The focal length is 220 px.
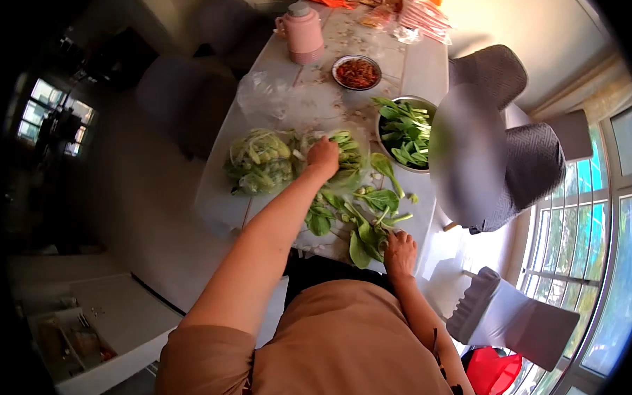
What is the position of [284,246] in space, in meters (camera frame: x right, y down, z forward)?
(-0.053, 0.081, 0.350)

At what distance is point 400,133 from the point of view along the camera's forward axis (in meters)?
0.557

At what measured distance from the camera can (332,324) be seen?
0.990ft

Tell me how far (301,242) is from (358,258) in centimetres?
17.4

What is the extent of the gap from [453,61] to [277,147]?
1.220m

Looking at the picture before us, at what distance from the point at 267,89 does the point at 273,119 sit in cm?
10.7

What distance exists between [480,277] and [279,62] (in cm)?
157.4

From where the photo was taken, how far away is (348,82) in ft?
2.161

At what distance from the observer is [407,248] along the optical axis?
516mm

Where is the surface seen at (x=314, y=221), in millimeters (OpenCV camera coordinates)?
(-3, 70, 627)

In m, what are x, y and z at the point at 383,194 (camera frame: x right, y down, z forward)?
(0.201, -0.008, 0.624)

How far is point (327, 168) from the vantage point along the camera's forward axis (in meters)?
0.484

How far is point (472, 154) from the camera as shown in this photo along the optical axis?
3.142 feet

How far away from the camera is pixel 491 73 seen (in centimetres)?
78.1

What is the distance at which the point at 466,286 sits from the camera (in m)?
1.096

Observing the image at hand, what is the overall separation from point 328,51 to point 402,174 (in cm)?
57.3

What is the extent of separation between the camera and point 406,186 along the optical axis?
636mm

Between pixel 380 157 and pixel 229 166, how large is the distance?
0.444 m
